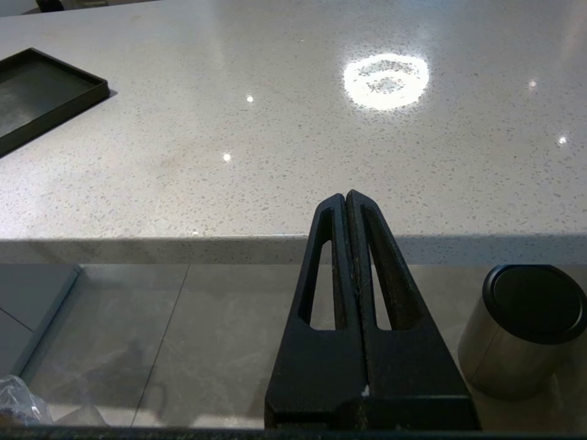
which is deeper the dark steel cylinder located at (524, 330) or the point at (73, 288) The point at (73, 288).
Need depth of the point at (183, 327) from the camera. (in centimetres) 120.6 cm.
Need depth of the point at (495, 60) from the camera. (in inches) 17.4 in.
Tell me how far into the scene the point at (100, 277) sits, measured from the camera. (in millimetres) 1386 mm.
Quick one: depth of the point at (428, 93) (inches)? 16.5 in.
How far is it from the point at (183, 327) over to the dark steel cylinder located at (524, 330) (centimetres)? 91.9 cm.
